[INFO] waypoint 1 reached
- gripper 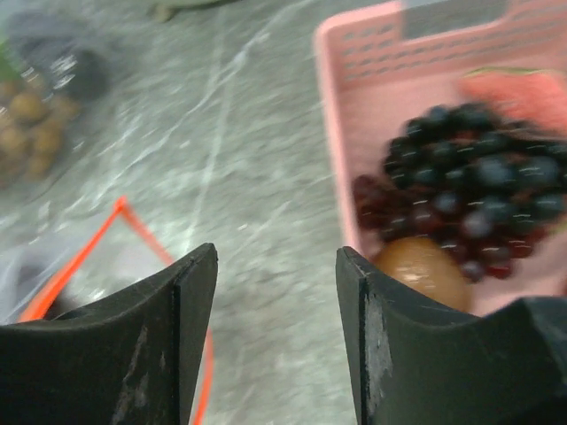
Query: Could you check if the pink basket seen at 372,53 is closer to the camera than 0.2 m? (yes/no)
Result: no
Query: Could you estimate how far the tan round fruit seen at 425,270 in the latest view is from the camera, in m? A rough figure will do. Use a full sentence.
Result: The tan round fruit seen at 425,270 in the latest view is at a depth of 0.21 m.
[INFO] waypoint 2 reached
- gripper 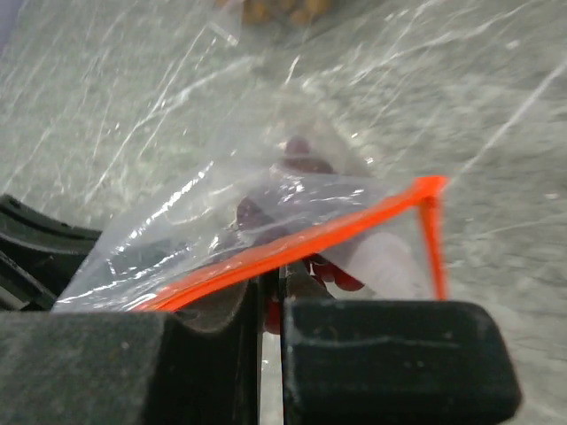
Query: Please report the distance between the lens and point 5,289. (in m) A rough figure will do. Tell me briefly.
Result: The camera sees point 5,289 at a depth of 0.18 m.
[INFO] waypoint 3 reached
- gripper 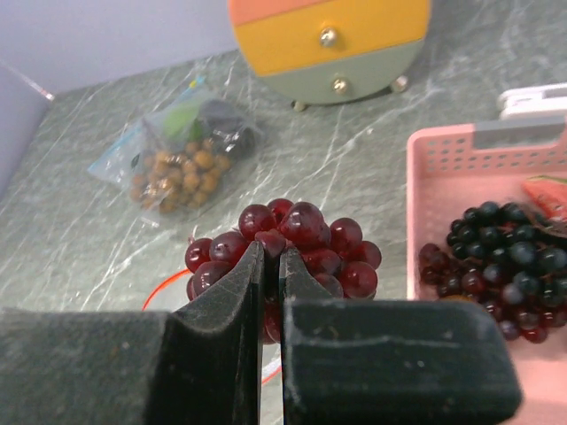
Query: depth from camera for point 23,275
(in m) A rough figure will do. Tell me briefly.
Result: The camera sees point 23,275 at a depth of 0.60 m.
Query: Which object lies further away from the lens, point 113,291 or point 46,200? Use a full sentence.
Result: Between point 113,291 and point 46,200, the one lying at greater depth is point 46,200.
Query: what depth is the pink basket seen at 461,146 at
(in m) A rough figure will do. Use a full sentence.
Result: The z-distance from the camera to the pink basket seen at 461,146 is 0.37 m.
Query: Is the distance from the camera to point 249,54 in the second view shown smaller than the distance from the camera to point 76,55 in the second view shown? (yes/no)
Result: yes
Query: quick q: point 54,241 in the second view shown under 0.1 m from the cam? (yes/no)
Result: no
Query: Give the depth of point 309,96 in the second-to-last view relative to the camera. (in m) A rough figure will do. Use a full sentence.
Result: The distance from the camera to point 309,96 in the second-to-last view is 0.29 m.
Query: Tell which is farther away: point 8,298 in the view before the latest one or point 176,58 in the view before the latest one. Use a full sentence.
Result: Between point 176,58 in the view before the latest one and point 8,298 in the view before the latest one, the one that lies farther from the camera is point 176,58 in the view before the latest one.
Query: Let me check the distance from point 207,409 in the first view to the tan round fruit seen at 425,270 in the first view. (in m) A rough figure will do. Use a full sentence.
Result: Measured point to point, point 207,409 in the first view and the tan round fruit seen at 425,270 in the first view are 0.21 m apart.
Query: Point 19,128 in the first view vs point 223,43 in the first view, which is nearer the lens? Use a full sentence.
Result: Out of point 19,128 in the first view and point 223,43 in the first view, closest to the camera is point 19,128 in the first view.
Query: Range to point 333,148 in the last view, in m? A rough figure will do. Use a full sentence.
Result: From where the picture was taken, point 333,148 in the last view is about 0.50 m away.
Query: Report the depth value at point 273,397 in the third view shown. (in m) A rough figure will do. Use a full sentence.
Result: Relative to the camera, point 273,397 in the third view shown sits at a depth of 0.38 m.
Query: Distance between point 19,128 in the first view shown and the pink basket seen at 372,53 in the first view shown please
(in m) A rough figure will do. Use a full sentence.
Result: A string stretched from point 19,128 in the first view shown to the pink basket seen at 372,53 in the first view shown would measure 0.33 m.
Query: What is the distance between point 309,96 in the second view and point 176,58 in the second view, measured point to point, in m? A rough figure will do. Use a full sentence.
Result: distance from point 309,96 in the second view to point 176,58 in the second view is roughly 0.17 m
